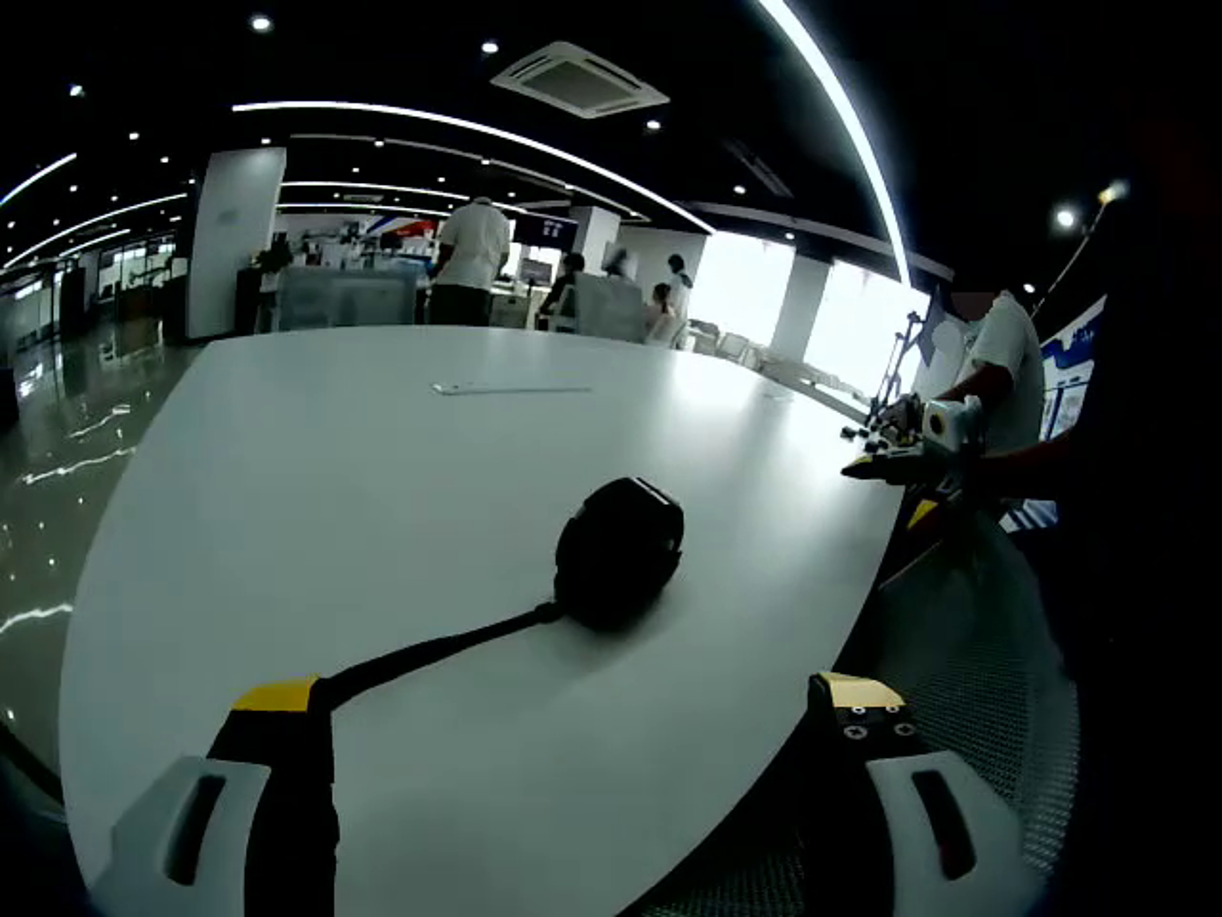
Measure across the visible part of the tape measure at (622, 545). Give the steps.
Physical size ≈ 10.0 cm
Edge pixels: (569, 616), (662, 492)
Size in pixels = sqrt((662 - 569)^2 + (616 - 492)^2) = 155 px
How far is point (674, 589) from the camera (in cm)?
29.4
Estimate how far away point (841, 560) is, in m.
0.377
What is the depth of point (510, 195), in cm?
582.5
